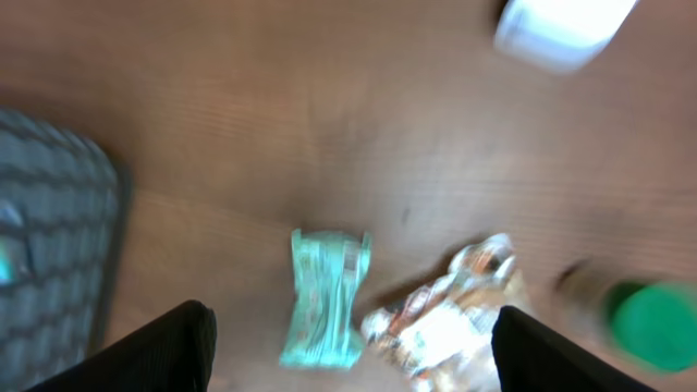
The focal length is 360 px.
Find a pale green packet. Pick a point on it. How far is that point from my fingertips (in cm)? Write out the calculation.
Where the fingertips would meet: at (346, 322), depth ≈ 9.5 cm
Pale green packet: at (325, 344), depth ≈ 30.8 cm
Forward = object depth - fingertip depth = 30.8 - 9.5 = 21.3 cm
Right of the fingertips ≈ -2.1 cm
Down from the fingertips ≈ 9.5 cm
Straight-line distance = sqrt(forward^2 + right^2 + down^2) = sqrt(21.3^2 + (-2.1)^2 + 9.5^2) = 23.4 cm
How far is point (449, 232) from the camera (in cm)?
34.3
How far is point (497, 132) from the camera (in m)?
0.34
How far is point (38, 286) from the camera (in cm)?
24.7
